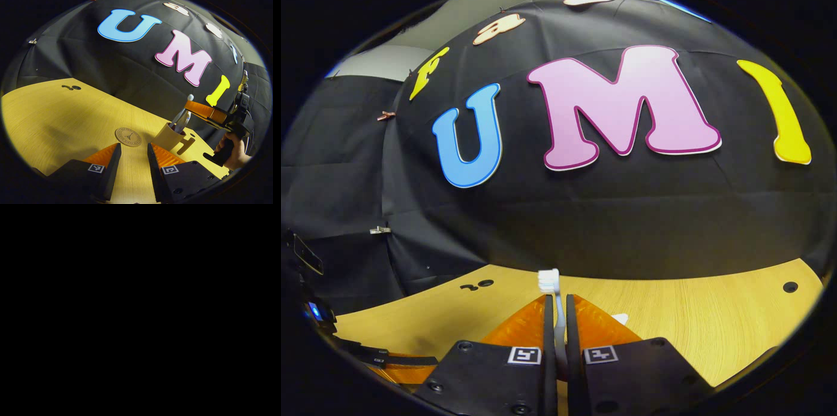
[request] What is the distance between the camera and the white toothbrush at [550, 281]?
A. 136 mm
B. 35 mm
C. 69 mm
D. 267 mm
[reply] A
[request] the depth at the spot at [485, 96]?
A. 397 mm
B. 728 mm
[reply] A
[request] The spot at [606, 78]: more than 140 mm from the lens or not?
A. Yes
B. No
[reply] A
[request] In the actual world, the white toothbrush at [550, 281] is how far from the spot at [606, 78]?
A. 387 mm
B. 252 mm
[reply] A
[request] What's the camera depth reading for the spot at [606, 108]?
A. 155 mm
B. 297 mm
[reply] B
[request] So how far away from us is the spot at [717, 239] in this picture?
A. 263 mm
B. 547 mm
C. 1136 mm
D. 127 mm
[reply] A
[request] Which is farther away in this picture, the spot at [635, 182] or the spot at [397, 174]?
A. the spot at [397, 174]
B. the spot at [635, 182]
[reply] A
